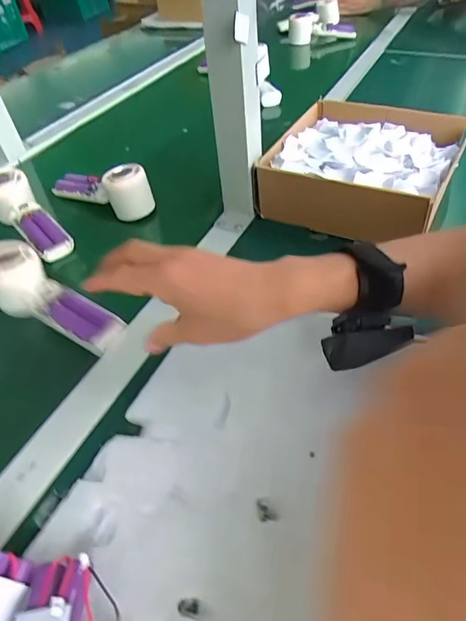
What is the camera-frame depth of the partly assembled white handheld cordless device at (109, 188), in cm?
57.6
